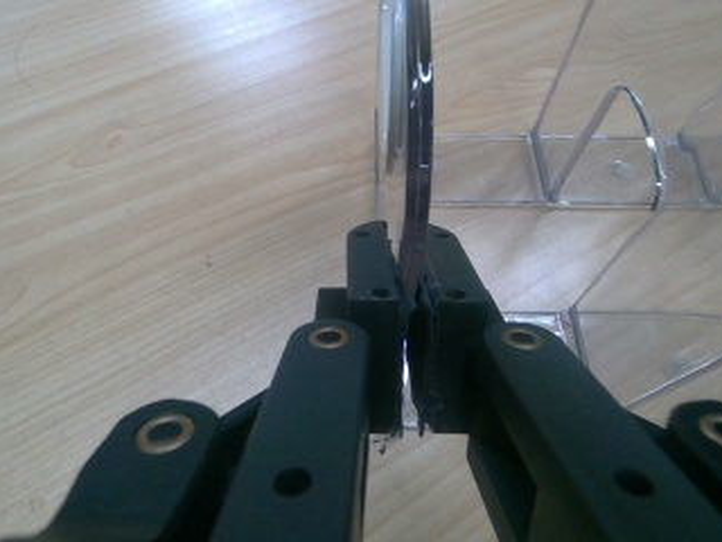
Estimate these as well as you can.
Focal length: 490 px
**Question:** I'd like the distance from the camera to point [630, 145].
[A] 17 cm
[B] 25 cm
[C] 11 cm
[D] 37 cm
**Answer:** [B]

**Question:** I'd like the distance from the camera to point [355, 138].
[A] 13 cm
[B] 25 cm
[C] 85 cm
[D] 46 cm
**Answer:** [B]

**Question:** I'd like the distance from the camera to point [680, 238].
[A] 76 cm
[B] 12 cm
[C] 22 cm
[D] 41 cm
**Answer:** [C]

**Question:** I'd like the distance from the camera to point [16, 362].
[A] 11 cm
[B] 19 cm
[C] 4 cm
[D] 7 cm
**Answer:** [B]

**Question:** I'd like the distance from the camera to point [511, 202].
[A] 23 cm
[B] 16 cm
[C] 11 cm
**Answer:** [A]

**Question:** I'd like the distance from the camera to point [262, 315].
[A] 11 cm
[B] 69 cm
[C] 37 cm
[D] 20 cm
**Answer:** [D]

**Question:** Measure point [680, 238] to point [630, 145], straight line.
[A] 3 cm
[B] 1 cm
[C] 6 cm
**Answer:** [C]

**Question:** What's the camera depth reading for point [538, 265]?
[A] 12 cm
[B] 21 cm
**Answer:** [B]

